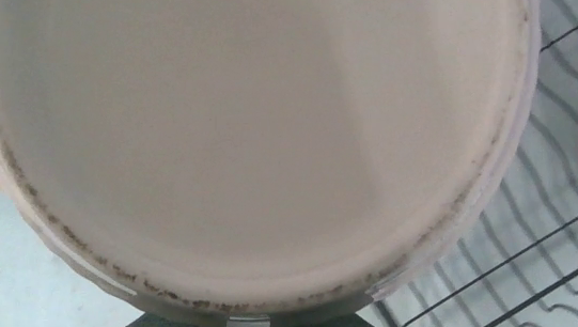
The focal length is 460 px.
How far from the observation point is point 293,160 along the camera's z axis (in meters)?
0.09

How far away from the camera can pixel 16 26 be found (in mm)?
85

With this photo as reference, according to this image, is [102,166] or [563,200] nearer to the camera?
[102,166]

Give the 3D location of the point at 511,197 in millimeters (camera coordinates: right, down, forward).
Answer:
(191, 30, 410)

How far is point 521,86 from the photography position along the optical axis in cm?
9.4

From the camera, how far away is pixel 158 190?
89 millimetres

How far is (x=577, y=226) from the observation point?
0.40 metres

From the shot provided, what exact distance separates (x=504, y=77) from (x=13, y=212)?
476 millimetres

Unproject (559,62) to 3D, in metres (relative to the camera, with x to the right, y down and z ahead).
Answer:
(0.234, -0.087, 0.423)

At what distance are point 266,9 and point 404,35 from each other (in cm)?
2.8

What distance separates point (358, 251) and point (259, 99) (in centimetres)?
3.6

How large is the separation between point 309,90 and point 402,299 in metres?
0.35

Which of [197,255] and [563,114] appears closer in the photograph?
[197,255]

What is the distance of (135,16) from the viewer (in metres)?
0.09

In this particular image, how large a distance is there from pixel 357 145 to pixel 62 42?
61 millimetres

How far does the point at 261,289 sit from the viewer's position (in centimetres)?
8.3

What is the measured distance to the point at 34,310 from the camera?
1.393 ft

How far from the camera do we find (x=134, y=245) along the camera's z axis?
84 mm

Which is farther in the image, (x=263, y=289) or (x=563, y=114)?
(x=563, y=114)

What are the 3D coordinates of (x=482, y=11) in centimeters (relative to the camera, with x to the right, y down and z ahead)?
(3.8, -3.0, 9.7)
